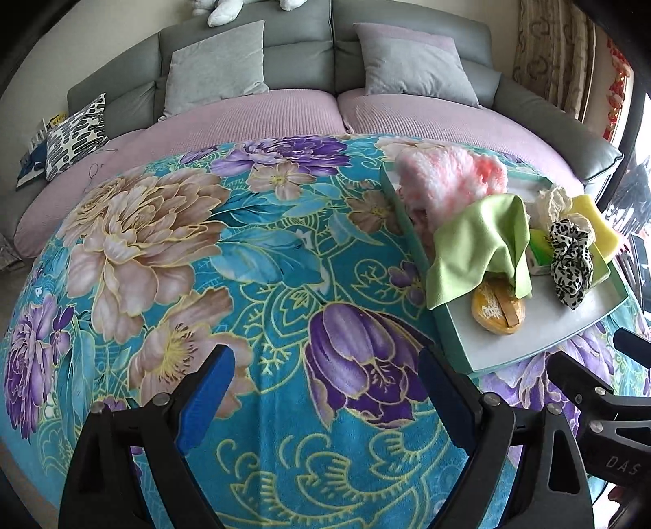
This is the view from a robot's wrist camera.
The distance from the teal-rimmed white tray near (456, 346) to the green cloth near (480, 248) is 6 centimetres.
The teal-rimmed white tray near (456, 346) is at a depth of 14 centimetres.
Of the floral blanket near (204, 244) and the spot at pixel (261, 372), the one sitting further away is the floral blanket near (204, 244).
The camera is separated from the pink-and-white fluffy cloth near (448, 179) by 15 centimetres.
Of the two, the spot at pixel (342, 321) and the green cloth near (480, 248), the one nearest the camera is the green cloth near (480, 248).
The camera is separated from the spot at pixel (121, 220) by 26 centimetres.
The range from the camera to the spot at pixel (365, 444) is 13 centimetres.
